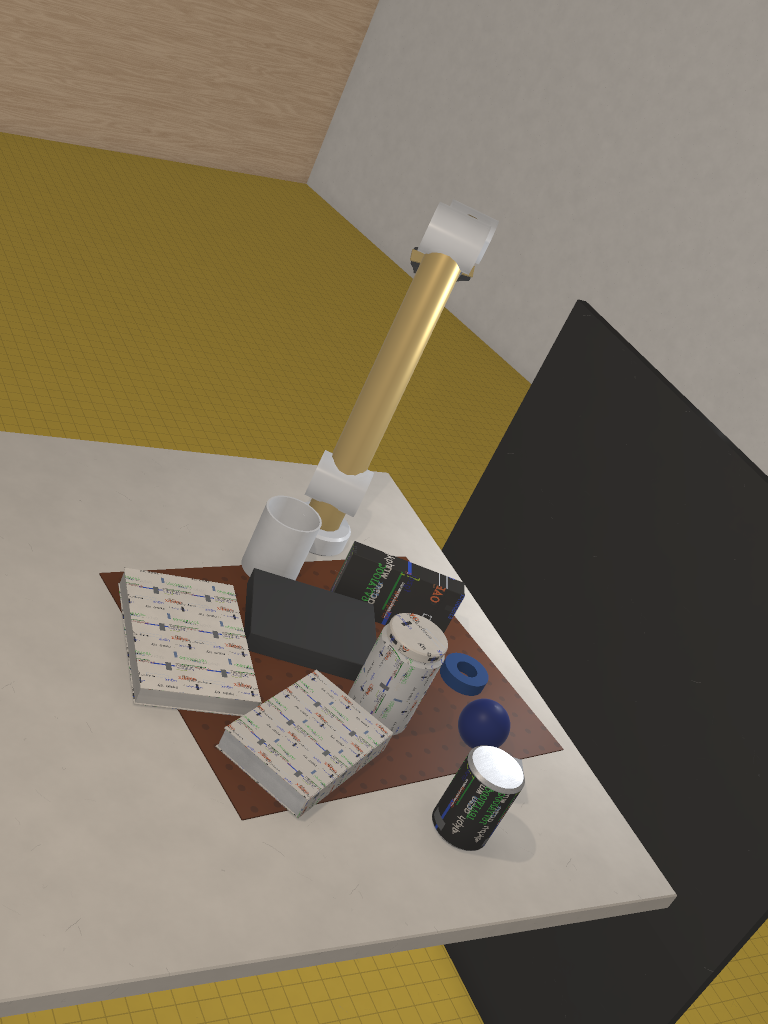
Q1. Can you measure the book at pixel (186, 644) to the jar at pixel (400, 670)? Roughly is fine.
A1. approx 0.3 m

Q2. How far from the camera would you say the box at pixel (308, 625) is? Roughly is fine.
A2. Depth: 1.6 m.

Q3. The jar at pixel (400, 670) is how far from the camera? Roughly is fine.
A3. About 1.5 m.

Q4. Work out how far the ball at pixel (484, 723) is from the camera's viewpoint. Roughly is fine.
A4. Depth: 1.6 m.

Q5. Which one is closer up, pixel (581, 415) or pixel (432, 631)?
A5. Pixel (432, 631) is the nearer one.

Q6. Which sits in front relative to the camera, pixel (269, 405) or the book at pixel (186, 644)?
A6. The book at pixel (186, 644) is the nearer one.

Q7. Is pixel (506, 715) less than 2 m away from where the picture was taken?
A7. yes

